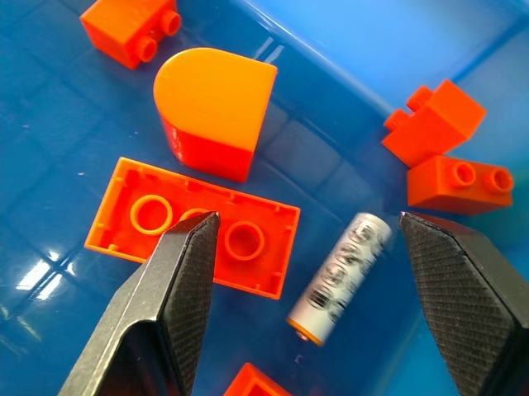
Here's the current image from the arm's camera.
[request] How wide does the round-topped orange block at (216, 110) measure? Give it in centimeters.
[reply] 3.7 cm
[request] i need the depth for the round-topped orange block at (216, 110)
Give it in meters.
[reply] 0.109 m
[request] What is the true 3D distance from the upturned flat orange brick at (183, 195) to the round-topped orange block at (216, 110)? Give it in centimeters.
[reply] 3.2 cm
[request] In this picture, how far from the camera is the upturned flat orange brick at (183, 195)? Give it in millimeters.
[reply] 118 mm
